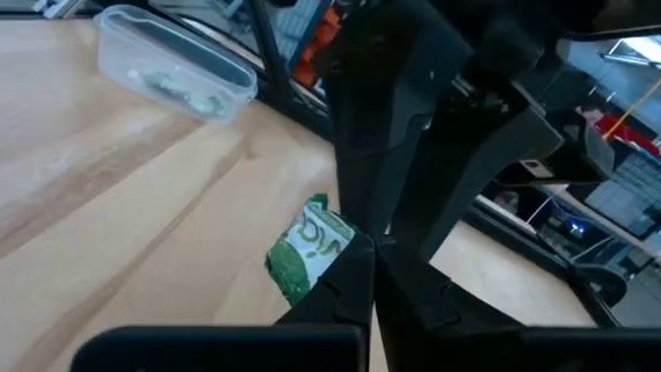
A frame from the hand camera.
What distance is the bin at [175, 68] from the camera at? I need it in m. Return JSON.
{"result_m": 0.325}

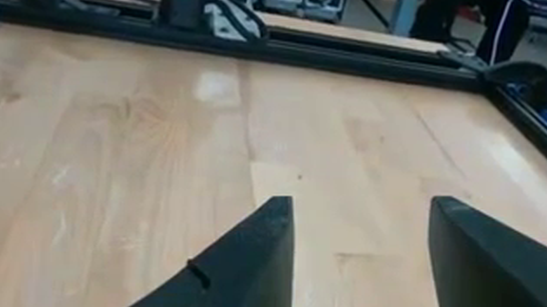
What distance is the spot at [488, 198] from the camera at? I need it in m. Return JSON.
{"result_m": 0.443}

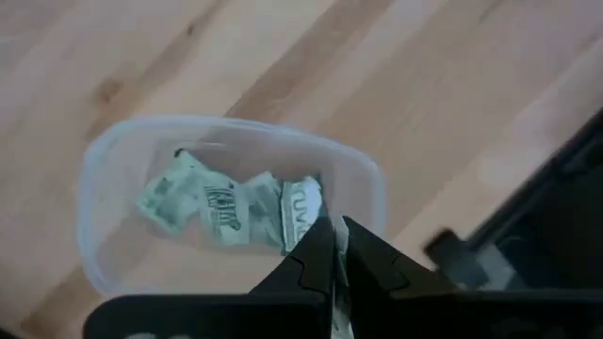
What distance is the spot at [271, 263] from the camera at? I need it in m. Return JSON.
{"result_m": 0.196}

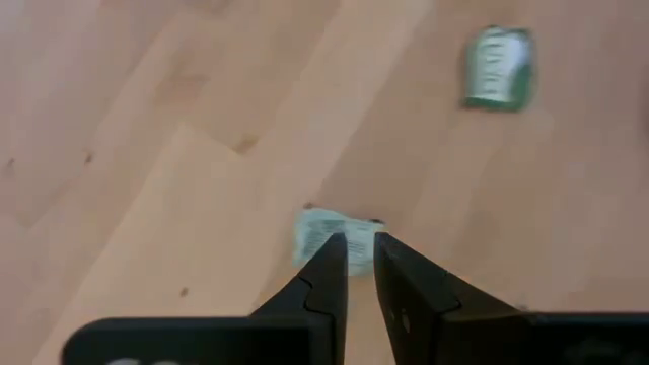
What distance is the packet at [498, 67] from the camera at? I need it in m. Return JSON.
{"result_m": 0.175}

